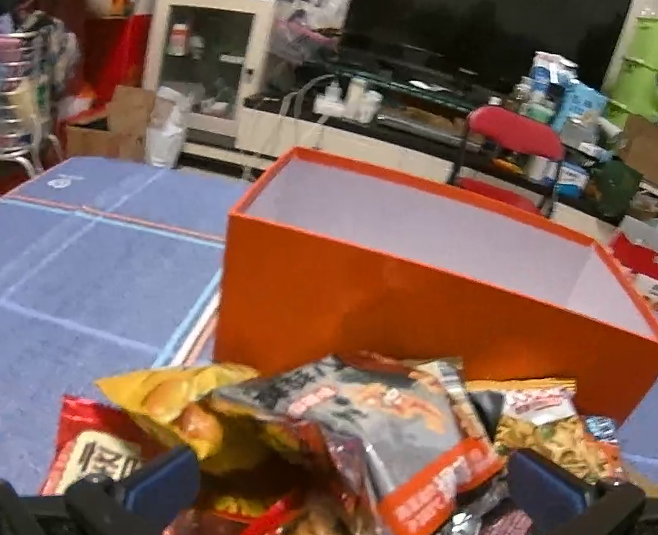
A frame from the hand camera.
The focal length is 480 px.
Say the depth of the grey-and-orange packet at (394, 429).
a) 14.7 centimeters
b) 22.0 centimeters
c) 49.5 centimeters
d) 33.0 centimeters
a
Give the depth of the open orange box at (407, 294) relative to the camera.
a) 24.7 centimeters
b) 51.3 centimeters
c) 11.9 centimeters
a
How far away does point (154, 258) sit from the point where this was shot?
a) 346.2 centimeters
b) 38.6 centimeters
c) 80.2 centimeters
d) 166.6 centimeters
b
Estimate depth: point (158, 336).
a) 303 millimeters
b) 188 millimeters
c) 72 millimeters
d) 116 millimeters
a
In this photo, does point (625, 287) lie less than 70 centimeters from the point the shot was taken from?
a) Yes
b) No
a
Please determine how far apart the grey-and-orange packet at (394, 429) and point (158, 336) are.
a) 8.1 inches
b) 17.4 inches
a
